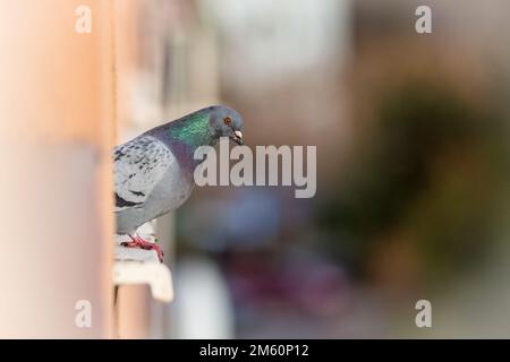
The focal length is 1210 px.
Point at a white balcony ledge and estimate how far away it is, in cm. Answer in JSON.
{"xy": [143, 267], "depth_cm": 146.0}
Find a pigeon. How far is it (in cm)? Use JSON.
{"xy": [164, 167], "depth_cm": 153.6}
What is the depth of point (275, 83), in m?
2.05
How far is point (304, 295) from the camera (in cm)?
203.9
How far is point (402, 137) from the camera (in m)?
2.02
